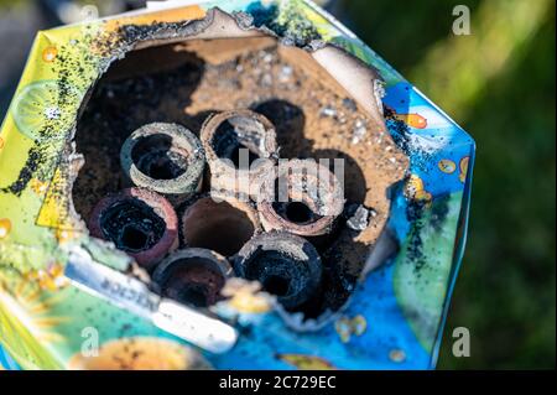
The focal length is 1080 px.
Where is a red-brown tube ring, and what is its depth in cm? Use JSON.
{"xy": [301, 198], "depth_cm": 30.7}
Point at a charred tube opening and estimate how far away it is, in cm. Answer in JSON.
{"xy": [136, 224], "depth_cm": 30.1}
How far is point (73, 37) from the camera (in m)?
0.313
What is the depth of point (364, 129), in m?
0.325
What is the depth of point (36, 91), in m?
0.303
